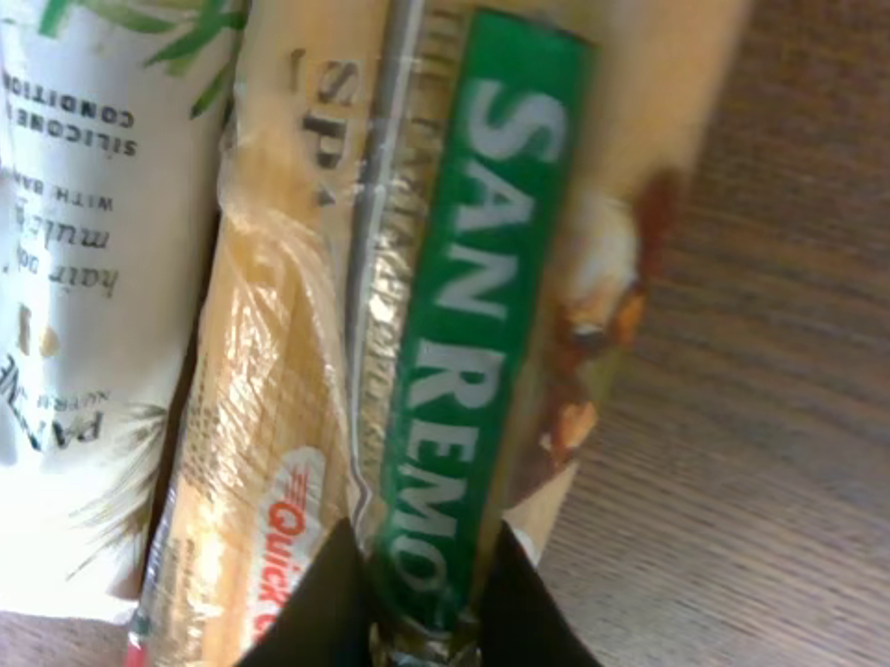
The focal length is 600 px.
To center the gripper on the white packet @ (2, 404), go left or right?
left
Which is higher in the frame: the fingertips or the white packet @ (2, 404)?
the white packet @ (2, 404)
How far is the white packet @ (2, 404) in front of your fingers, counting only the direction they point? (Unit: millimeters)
12 mm
